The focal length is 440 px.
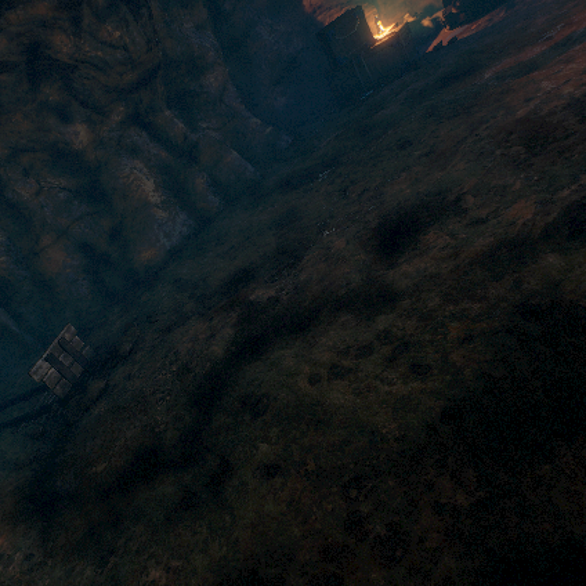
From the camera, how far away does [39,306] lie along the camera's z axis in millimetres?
9686

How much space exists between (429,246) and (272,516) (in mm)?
2999

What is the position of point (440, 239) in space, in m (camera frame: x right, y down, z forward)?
(1.42, -0.50, 4.58)

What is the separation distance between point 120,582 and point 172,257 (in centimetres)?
718

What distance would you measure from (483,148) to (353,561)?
15.9 ft

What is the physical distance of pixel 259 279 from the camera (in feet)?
19.7

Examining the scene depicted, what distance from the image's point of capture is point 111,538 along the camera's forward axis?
11.5 feet

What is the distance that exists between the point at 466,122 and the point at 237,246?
3.91 metres

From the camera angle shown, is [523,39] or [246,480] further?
[523,39]

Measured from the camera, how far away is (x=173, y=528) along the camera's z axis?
3229 mm

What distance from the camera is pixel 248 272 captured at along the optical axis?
6.45 m

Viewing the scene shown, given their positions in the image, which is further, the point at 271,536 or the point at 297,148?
the point at 297,148

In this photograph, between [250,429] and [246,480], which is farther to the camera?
[250,429]

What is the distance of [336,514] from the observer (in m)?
2.63

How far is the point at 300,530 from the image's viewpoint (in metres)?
2.67

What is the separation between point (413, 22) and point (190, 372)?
41.5ft

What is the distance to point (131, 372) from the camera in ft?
18.2

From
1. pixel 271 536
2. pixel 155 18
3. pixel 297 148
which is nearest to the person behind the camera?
pixel 271 536

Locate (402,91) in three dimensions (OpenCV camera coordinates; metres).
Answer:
(2.17, -4.03, 9.64)

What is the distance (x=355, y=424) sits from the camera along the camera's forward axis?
123 inches

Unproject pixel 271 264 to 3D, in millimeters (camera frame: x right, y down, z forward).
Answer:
(-325, -368, 6189)

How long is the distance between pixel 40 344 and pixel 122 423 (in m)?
6.30

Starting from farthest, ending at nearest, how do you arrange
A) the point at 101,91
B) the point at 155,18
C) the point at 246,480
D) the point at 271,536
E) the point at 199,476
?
the point at 155,18
the point at 101,91
the point at 199,476
the point at 246,480
the point at 271,536
